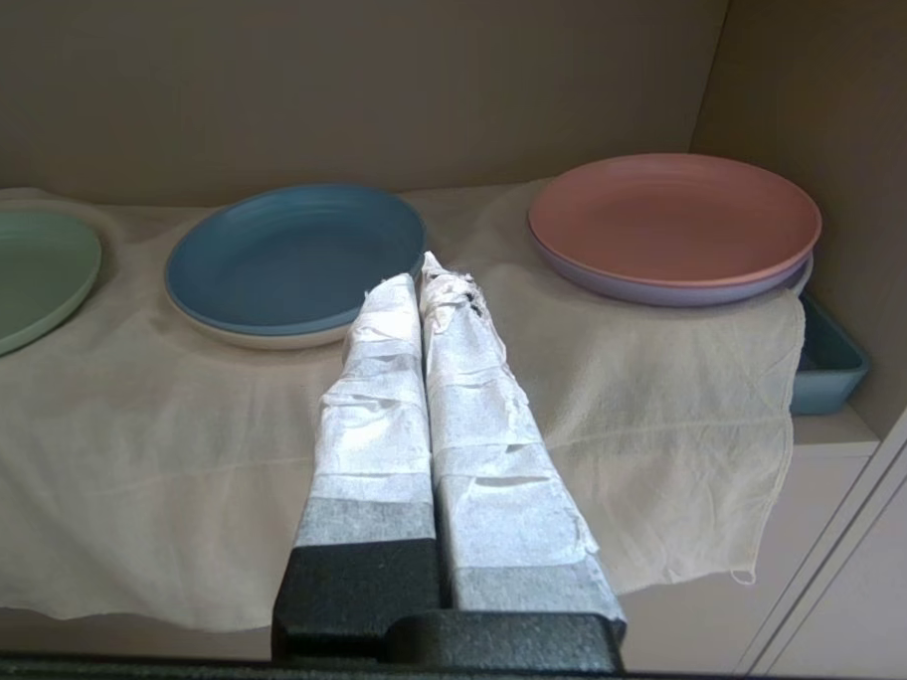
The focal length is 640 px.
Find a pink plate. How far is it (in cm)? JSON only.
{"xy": [661, 219], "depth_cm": 50.9}
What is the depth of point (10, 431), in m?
0.410
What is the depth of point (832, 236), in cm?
46.3
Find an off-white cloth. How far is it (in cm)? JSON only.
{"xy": [69, 479], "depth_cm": 41.4}
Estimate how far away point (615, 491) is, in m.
0.425
